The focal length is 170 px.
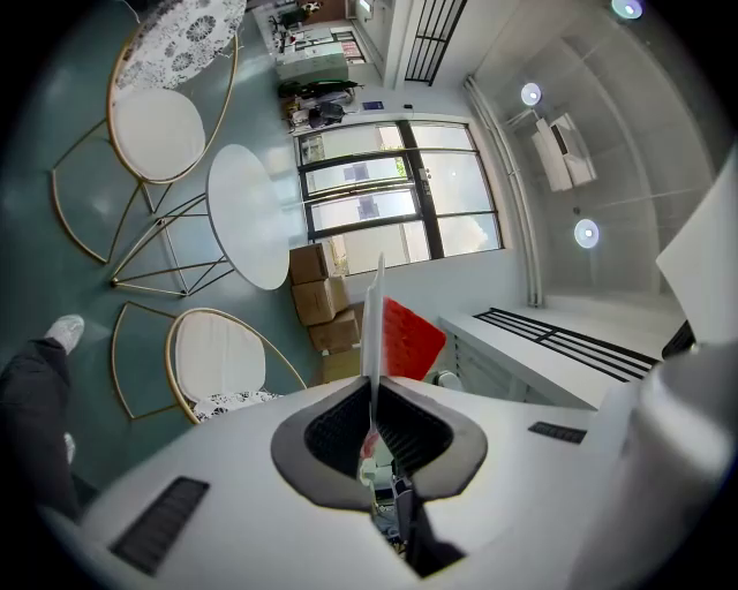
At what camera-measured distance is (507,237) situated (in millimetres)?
3297

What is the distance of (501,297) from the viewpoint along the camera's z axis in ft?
10.914

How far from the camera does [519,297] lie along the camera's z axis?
10.986 ft

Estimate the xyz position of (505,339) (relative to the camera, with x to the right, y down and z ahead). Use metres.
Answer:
(1.767, 0.610, 1.902)

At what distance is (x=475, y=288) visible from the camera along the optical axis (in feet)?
10.762

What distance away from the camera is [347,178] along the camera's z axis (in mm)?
3178

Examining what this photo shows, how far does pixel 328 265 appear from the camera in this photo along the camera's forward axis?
219.2 centimetres

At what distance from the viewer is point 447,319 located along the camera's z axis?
306.7cm

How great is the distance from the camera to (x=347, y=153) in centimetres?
308.4

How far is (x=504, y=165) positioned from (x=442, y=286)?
129.81 inches

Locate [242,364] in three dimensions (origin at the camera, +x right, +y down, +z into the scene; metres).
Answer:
(-0.451, 0.255, 0.509)

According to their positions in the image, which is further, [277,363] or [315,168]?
[315,168]

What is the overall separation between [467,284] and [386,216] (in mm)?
2147

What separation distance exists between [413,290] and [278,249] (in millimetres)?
2856

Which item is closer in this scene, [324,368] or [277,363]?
[277,363]

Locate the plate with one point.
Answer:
[374, 310]

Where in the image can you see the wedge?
(406, 339)

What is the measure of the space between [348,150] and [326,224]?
1720 mm

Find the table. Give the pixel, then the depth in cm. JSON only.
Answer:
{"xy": [248, 213], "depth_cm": 42.7}

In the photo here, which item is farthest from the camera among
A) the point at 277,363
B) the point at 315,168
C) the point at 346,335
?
the point at 315,168
